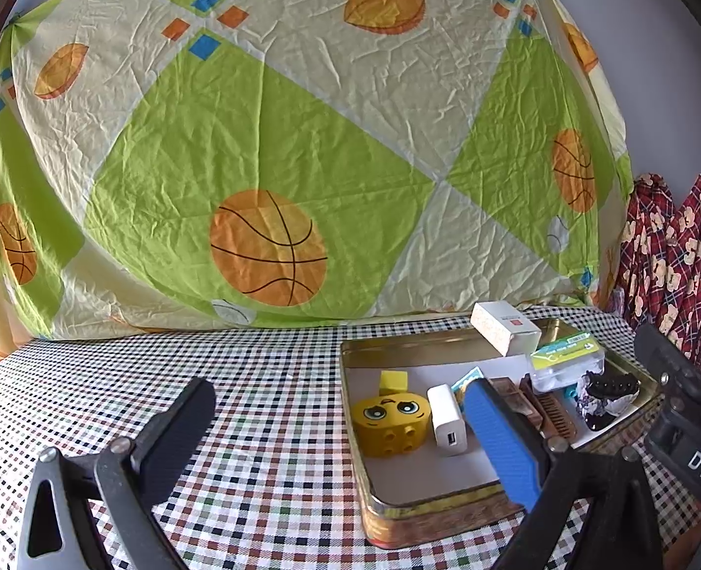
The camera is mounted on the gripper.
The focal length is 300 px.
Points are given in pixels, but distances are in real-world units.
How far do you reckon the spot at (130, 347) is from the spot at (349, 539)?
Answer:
Around 42.6 centimetres, point to point.
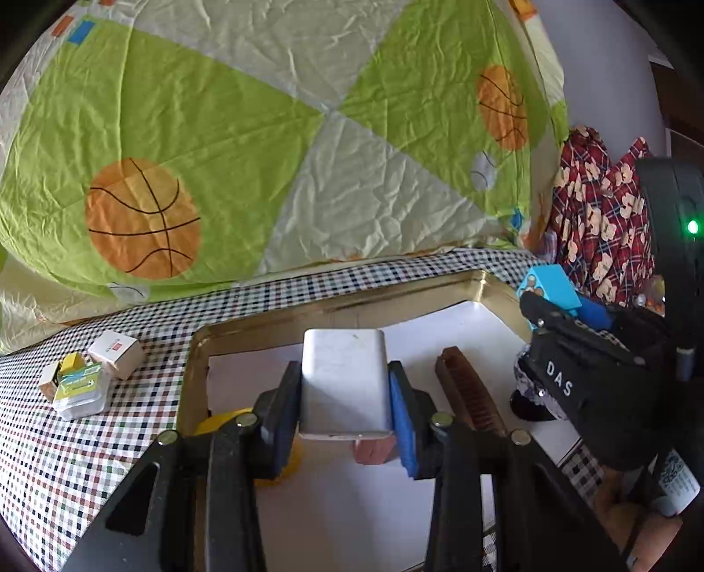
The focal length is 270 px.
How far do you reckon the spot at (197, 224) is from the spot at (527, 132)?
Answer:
Around 54.9 centimetres, point to point.
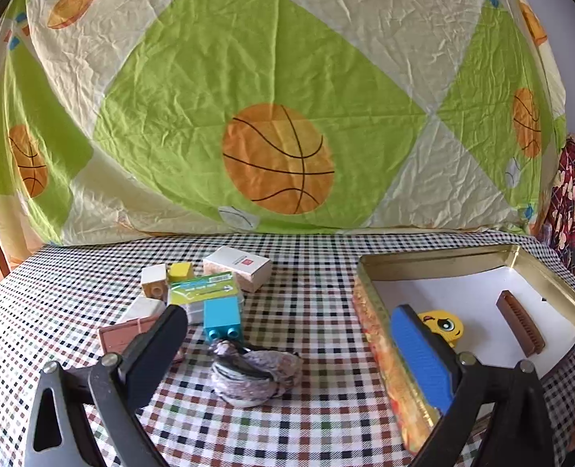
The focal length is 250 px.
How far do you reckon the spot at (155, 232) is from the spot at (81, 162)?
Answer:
Around 20.2 centimetres, point to point.
